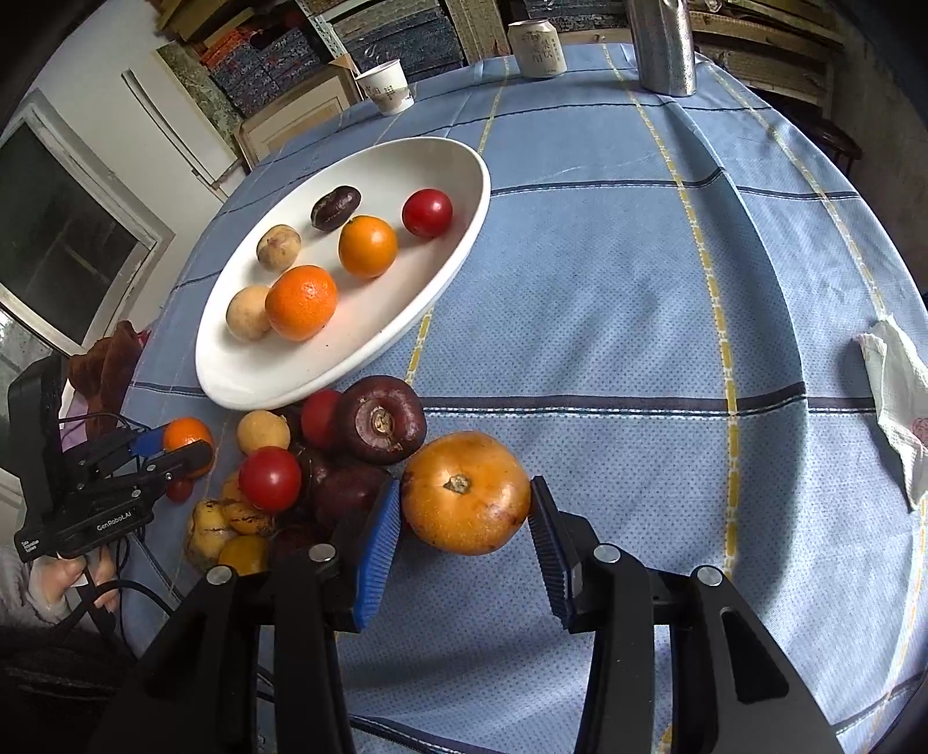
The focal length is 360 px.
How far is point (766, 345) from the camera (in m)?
0.122
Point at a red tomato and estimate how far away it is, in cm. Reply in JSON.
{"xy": [427, 210], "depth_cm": 19.4}
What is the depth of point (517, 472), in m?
0.117
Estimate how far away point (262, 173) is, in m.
0.513
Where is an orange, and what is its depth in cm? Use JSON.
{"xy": [301, 302], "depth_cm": 18.4}
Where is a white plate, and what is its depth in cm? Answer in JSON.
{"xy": [268, 373], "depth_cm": 21.7}
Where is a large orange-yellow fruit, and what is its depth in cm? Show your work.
Location: (465, 496)
Edges: (421, 448), (508, 540)
Apparent size = √((508 - 421)² + (540 - 448)²) = 127 px
Actual size ≈ 4.3 cm
Distance from the camera = focal length · actual size / apparent size = 360 · 4.3 / 127 = 12.2 cm
